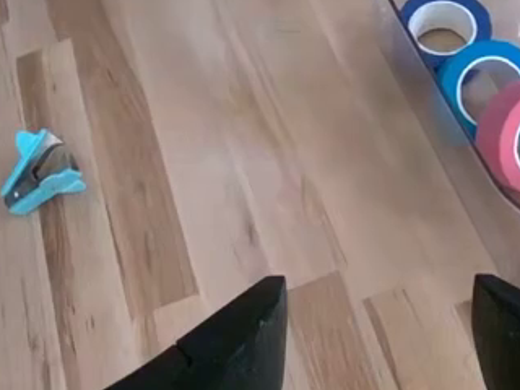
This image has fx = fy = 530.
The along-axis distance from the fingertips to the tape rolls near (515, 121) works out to 17.8 cm.
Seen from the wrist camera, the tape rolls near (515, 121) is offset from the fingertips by 8.3 cm to the right.
